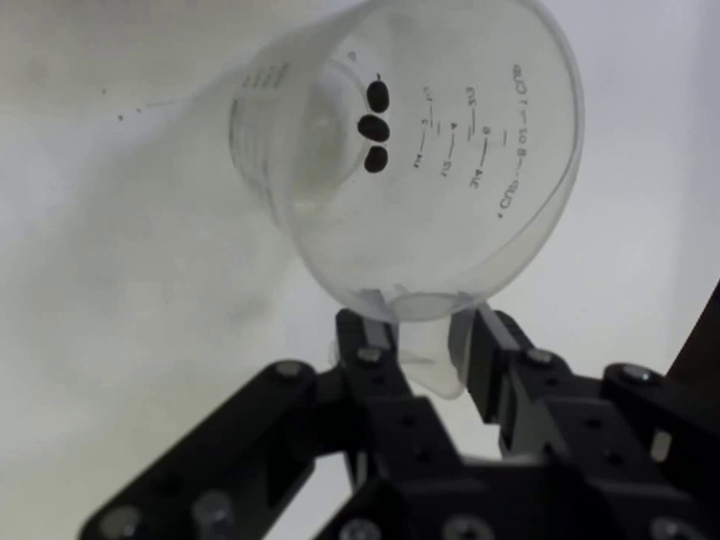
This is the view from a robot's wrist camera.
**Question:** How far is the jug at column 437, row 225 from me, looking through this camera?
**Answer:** about 181 millimeters

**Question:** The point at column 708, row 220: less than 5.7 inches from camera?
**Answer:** no

